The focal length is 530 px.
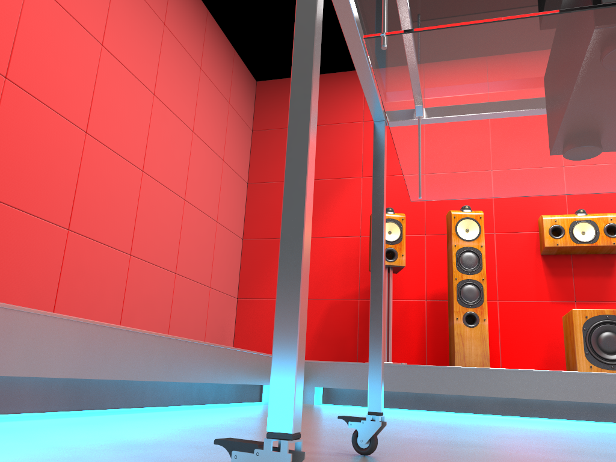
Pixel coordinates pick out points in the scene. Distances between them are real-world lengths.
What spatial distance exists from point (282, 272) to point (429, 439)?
101cm

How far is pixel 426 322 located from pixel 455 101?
337cm

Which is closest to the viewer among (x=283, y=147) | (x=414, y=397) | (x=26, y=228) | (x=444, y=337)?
(x=26, y=228)

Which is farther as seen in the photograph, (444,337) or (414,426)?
(444,337)

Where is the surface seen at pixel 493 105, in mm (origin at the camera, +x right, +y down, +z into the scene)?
(239, -162, 688)

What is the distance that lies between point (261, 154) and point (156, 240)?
169cm

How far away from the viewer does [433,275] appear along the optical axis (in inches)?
156

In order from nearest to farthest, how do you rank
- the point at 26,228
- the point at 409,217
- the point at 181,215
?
the point at 26,228 < the point at 181,215 < the point at 409,217

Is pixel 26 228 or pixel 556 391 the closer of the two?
pixel 26 228

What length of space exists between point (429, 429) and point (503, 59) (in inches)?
54.0

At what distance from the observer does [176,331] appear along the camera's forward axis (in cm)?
341

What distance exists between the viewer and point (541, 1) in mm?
798

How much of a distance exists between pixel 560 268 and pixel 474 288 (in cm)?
84

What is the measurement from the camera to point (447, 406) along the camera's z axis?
3.13 meters

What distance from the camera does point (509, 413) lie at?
120 inches

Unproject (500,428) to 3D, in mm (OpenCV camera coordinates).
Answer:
(695, 712, 1928)

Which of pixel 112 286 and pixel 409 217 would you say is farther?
pixel 409 217

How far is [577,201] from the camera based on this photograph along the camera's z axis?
3823mm

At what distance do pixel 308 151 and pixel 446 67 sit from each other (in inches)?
8.1

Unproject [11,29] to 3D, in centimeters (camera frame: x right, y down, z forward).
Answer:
(-123, -83, 221)

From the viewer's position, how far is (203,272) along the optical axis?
3.78m

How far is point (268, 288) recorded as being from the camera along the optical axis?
4.28 meters

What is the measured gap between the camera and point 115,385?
185 cm
